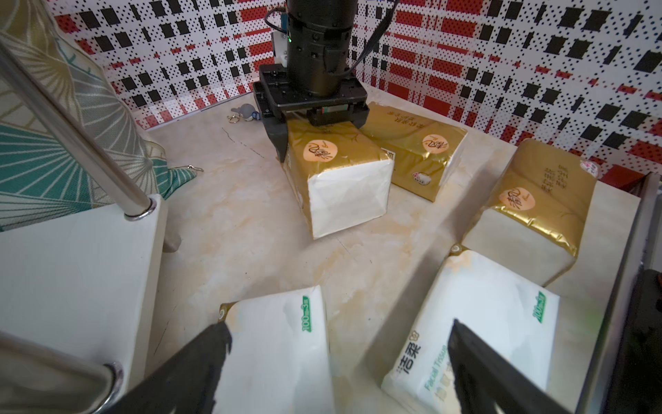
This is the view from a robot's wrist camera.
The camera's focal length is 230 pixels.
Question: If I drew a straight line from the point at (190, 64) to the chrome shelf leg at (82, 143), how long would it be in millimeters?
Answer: 446 millimetres

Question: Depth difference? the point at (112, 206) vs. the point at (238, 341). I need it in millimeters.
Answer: 78 millimetres

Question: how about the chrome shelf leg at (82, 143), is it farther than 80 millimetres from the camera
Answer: Yes

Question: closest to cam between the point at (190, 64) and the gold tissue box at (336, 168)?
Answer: The gold tissue box at (336, 168)

